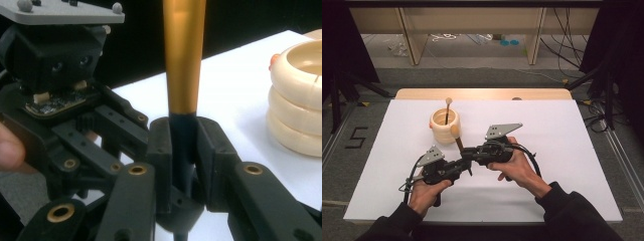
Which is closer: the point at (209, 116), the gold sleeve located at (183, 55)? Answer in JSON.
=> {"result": "gold sleeve located at (183, 55)"}
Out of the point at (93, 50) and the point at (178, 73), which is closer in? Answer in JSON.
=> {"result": "point at (178, 73)"}
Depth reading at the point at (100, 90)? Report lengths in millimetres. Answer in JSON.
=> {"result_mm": 165}
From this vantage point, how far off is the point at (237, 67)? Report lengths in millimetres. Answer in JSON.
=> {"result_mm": 417}
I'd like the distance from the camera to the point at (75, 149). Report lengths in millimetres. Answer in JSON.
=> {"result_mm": 116}
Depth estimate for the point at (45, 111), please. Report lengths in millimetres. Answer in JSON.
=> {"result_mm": 130}
